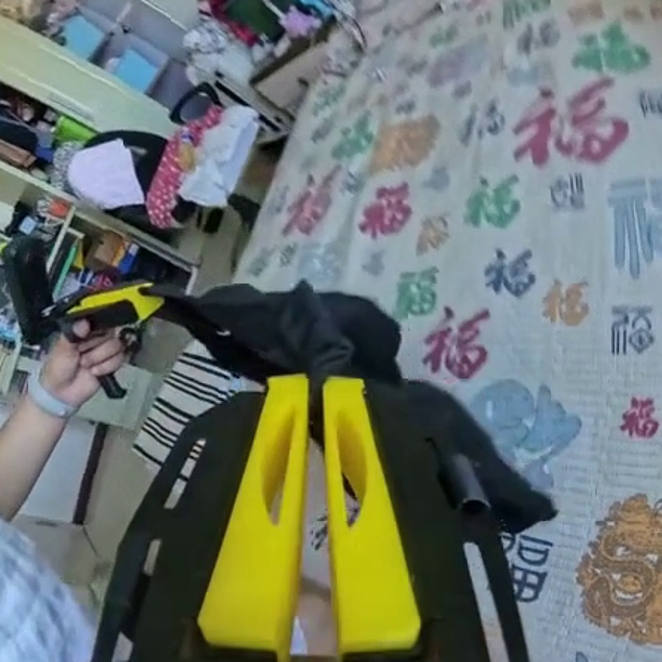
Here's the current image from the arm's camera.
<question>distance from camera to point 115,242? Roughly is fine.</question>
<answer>191 cm</answer>
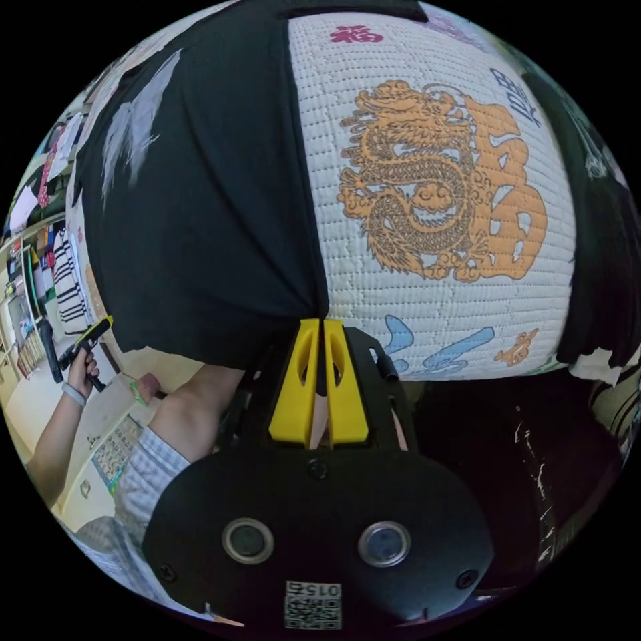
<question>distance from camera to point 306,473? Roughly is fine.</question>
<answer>4 cm</answer>
